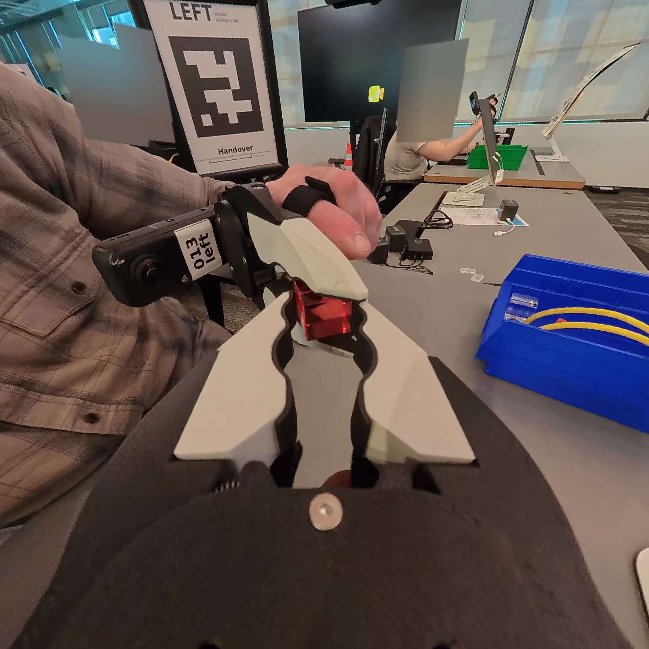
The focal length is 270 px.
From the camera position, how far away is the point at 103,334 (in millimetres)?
304

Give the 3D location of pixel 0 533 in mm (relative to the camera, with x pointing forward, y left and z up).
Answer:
(278, 331, -213)

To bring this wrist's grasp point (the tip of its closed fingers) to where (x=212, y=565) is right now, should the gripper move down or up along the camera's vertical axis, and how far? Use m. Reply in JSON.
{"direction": "down", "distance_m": 0.053}

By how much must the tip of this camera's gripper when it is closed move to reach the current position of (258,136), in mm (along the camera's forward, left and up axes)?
(483, 154, 423)

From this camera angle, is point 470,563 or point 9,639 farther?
point 9,639

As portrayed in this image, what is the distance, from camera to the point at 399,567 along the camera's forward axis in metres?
0.04

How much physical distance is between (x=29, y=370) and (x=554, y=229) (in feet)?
4.34

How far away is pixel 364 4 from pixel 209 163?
3464 mm

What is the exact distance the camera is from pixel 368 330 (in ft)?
0.35

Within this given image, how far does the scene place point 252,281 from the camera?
0.643ft

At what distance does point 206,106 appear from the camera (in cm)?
56.2

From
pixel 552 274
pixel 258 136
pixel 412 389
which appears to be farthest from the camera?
pixel 258 136

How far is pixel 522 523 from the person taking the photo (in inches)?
2.04

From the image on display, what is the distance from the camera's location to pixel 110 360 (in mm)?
299

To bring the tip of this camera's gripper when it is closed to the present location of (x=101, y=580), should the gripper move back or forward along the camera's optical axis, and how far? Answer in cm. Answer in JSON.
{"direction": "back", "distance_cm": 11.1}

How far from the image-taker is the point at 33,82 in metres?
0.26

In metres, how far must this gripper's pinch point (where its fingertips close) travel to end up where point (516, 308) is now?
0.43

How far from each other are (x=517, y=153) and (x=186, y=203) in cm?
185.6

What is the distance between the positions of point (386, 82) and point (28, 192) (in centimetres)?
370.2

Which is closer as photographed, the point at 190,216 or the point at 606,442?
the point at 190,216

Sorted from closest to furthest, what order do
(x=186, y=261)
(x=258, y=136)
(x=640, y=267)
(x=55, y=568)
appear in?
(x=186, y=261) < (x=55, y=568) < (x=258, y=136) < (x=640, y=267)

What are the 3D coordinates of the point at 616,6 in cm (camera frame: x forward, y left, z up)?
(286.6, -307.6, 335.0)

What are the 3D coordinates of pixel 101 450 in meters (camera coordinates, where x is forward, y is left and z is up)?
(0.283, 0.232, -0.131)

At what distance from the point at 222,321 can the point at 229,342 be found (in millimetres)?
709

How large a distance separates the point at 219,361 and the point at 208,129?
68.5cm

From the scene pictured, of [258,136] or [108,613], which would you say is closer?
[108,613]

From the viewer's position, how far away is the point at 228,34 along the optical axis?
526 mm
